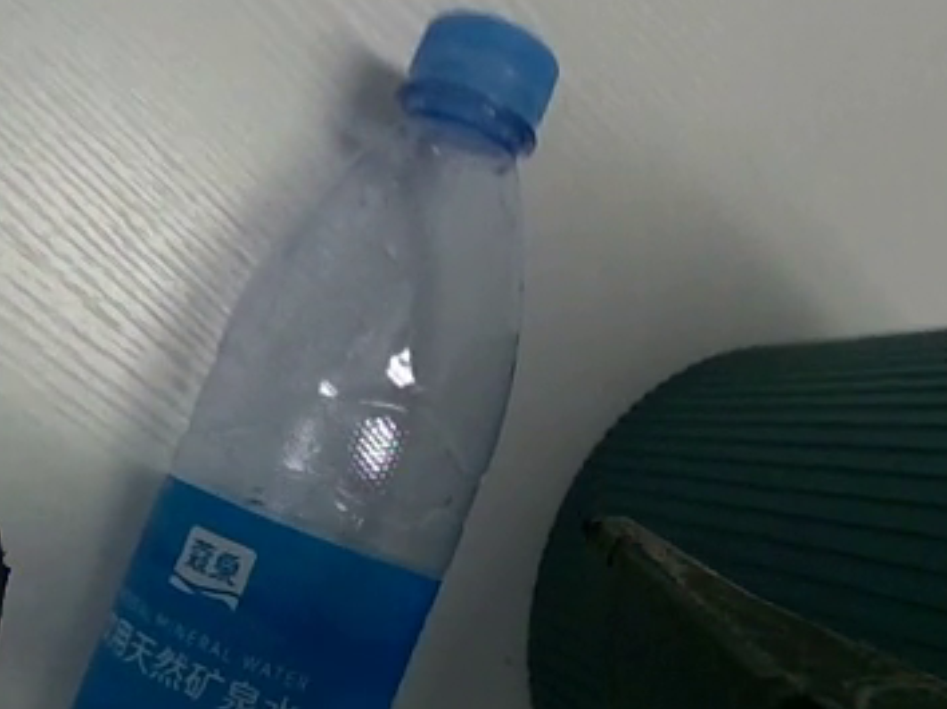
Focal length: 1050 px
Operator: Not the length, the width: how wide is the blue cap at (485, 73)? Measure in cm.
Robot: About 3.0 cm.
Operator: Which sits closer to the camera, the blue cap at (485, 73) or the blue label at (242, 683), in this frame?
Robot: The blue label is the nearer one.
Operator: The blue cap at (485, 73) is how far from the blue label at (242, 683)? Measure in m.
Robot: About 0.135 m, straight-line.
